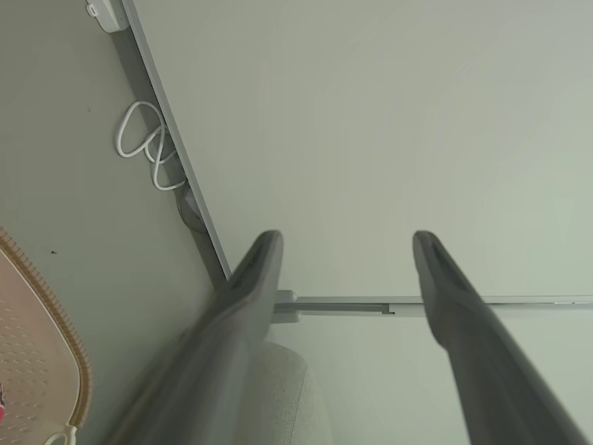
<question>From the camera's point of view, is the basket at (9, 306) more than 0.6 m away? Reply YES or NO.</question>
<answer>NO</answer>
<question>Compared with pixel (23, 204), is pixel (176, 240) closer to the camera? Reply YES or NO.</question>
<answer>NO</answer>
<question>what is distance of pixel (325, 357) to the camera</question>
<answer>1.079 m</answer>
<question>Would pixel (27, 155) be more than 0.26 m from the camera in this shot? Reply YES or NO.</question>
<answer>YES</answer>
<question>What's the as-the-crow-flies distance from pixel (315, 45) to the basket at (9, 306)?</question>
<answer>0.551 m</answer>
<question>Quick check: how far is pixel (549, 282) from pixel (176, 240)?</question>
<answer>0.901 m</answer>
